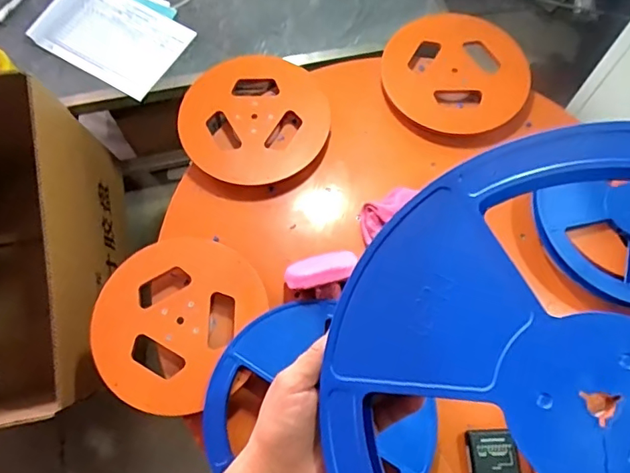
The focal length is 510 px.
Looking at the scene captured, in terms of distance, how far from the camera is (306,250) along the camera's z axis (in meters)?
0.86

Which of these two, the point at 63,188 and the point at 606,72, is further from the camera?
the point at 606,72

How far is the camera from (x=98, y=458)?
1.20m

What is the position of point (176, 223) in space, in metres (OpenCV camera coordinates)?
(-0.236, -0.022, 0.861)

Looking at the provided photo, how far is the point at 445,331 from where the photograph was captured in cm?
32.7

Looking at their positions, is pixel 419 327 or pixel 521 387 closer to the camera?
pixel 521 387

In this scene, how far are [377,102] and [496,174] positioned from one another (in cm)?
64.5

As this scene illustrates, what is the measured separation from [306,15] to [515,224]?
61.7 centimetres

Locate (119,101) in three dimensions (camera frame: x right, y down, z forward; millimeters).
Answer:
(-407, -280, 1050)

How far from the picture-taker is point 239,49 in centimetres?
106.6

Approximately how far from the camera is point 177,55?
106.0 centimetres

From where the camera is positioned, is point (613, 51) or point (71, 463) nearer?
point (613, 51)

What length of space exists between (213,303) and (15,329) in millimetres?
715

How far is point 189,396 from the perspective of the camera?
759 millimetres

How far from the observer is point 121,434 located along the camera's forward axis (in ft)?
3.97

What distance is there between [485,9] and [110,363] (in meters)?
1.51

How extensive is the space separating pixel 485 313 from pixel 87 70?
1023 millimetres

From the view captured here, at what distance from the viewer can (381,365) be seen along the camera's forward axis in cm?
33.5

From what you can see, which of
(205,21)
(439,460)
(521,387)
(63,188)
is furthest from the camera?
(205,21)

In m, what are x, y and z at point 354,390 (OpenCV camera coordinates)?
(0.026, 0.102, 0.339)

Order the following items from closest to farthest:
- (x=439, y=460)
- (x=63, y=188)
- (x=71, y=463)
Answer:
(x=439, y=460)
(x=63, y=188)
(x=71, y=463)

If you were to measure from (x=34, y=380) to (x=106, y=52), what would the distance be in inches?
30.37

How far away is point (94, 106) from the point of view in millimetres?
1028
